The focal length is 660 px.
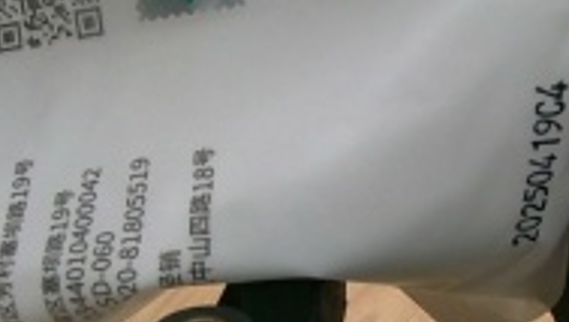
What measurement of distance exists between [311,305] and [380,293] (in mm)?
211

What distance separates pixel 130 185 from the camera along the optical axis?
7.3 centimetres

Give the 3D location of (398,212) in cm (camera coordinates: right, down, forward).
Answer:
(1.2, 0.5, 6.8)

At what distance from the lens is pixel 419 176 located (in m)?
0.067

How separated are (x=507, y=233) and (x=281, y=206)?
0.026 m

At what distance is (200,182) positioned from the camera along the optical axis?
71mm

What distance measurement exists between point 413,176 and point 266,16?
24mm

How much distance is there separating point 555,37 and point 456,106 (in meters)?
0.013

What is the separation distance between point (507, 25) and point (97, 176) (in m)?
0.046

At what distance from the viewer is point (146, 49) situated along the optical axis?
0.077m

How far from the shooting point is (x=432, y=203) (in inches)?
2.67

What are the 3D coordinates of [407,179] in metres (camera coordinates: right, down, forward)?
(0.013, 0.002, 0.067)

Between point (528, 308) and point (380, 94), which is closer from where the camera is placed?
point (380, 94)

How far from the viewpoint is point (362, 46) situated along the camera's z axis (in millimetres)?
68

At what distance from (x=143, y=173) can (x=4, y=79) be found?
2.1 cm

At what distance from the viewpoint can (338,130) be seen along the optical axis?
6.7 cm

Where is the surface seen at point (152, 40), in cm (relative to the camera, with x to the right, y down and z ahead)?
(-1.4, -1.3, 7.6)

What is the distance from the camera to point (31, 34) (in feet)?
0.264

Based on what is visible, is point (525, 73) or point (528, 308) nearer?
point (525, 73)

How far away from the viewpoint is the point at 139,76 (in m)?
0.076
